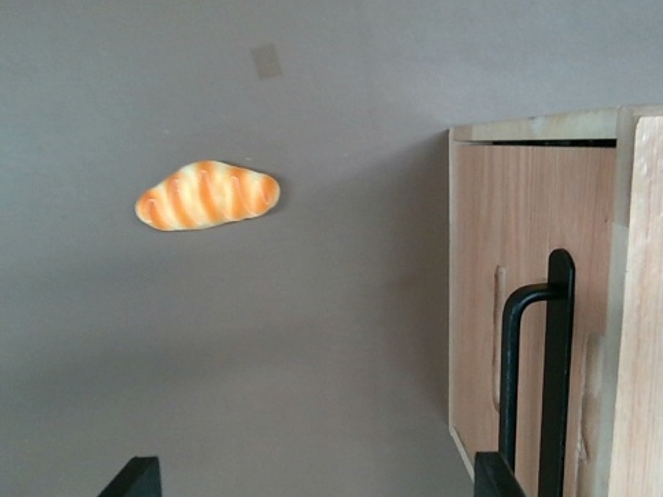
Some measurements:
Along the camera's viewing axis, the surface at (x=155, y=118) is 0.522 m out.
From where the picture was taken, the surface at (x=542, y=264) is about 0.326 m away.
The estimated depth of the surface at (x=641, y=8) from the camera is 0.515 m.
